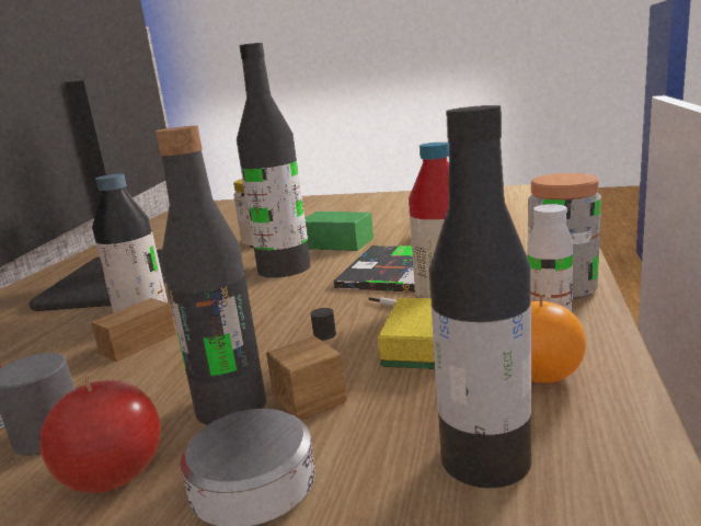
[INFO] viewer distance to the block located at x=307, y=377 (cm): 44.9
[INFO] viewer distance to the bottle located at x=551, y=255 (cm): 55.3
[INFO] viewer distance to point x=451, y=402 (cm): 35.6
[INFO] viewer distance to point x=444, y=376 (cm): 35.6
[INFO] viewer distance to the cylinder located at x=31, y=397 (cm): 43.5
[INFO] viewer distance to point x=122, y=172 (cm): 82.3
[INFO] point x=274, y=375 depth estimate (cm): 47.4
